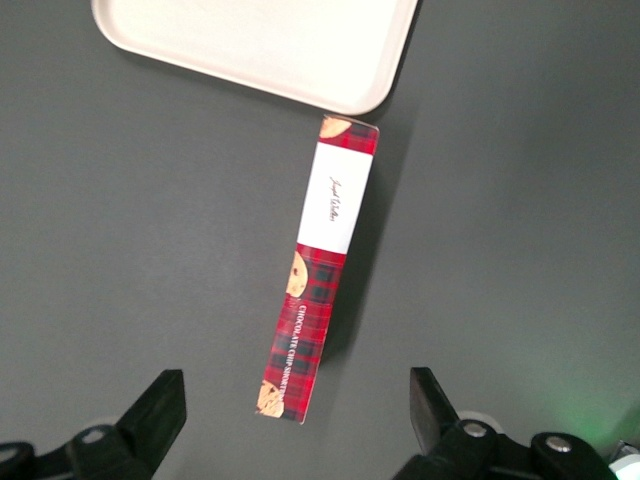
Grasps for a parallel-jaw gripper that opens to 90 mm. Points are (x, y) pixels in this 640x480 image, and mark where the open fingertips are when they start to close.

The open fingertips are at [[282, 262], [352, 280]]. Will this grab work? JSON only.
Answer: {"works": true}

